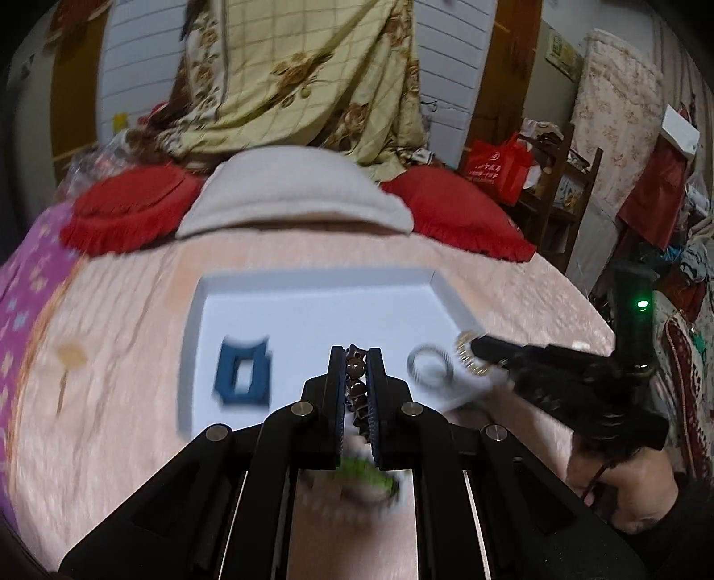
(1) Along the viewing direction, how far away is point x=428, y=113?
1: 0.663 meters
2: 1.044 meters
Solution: 2: 1.044 meters
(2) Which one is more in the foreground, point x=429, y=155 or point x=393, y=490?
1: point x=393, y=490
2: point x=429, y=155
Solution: 1: point x=393, y=490
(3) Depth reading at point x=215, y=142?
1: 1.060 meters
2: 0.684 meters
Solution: 2: 0.684 meters
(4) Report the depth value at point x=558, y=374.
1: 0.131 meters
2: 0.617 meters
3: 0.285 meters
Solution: 1: 0.131 meters
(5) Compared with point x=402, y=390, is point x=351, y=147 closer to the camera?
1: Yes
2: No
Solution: 2: No
